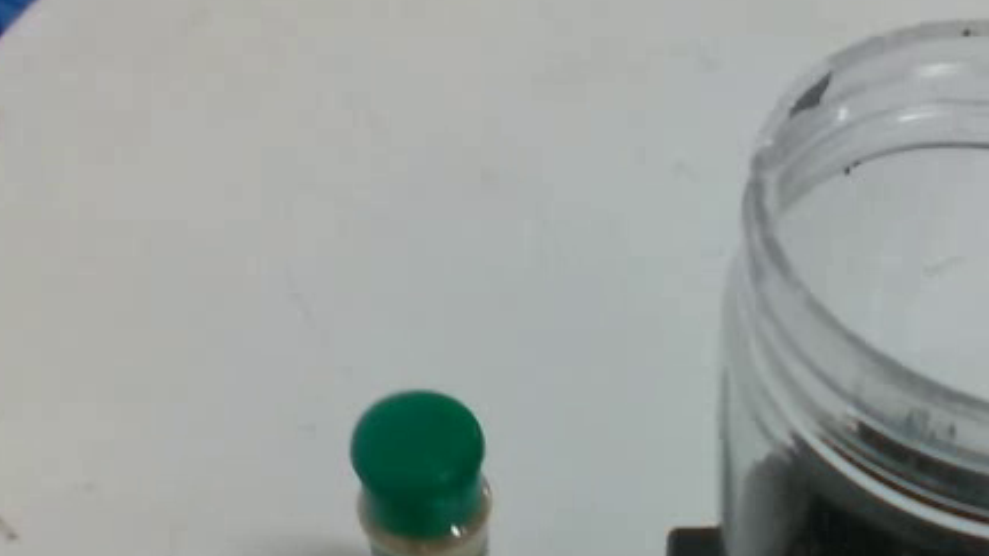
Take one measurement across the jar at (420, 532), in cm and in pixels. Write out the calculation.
Real size ≈ 3.3 cm
Endpoints: (370, 539), (486, 525)
Size in the image = √((486 - 370)² + (539 - 525)²) = 117 px
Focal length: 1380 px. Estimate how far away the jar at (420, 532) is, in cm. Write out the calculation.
Distance = focal length × real size / size in the image = 1380 × 3.3 / 117 = 38.9 cm
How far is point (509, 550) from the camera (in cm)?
48.3
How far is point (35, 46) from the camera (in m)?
0.652
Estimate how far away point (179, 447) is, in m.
0.505
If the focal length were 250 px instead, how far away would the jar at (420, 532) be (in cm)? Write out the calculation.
Distance = focal length × real size / size in the image = 250 × 3.3 / 117 = 7.1 cm
